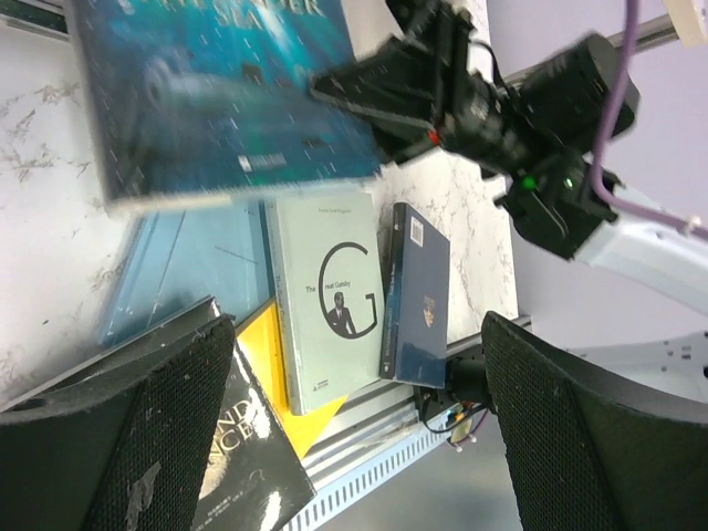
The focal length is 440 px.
Horizontal alignment with the navy book at pixel 414,354 requires moving which way, left or right?
Answer:
Right
In this image, how far are the gripper's fingertips from the black book at pixel 257,486? (in centimeters)
Answer:
29.1 centimetres
Should the TCP slide left or right to align with the light blue book at pixel 190,254?
Answer:
Left
How far forward is the light blue book at pixel 190,254, measured from the fingertips along where the gripper points? (in centimeters)
Answer:
16.7 centimetres
Robot, how far forward along the gripper's pointing direction is the navy book at pixel 414,354 from your fingertips? (in centimeters)
Answer:
17.6 centimetres
